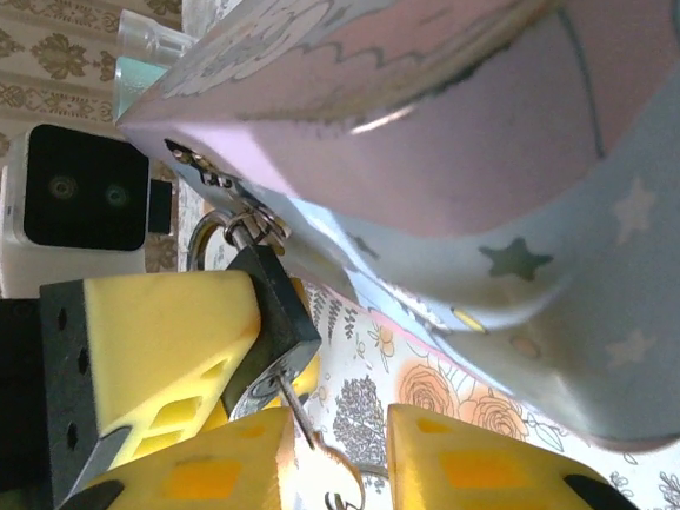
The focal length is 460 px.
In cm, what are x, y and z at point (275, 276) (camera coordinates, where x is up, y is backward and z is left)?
(-0.5, -9.9, 1.4)

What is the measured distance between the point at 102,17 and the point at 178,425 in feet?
2.584

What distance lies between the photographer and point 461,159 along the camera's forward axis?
47 millimetres

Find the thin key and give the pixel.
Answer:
[300,417]

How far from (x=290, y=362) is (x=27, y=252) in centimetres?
11.1

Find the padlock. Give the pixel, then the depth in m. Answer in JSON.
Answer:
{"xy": [267, 325], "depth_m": 0.097}

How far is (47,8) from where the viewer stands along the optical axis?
0.655 m

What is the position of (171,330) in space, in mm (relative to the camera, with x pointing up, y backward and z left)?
(-16, -95, 35)

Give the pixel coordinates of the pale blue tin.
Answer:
(520,184)

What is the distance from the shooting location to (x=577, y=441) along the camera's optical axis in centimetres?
15.9

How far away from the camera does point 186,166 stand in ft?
0.395

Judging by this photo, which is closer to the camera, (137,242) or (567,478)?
(567,478)

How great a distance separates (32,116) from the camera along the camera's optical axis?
2.091 ft

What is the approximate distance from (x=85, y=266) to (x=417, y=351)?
0.496 feet

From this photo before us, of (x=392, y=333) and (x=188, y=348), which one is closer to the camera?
(x=188, y=348)

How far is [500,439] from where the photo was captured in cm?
7.4

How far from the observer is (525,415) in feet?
0.576

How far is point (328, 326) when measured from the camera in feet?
0.979

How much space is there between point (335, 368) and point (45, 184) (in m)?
0.195
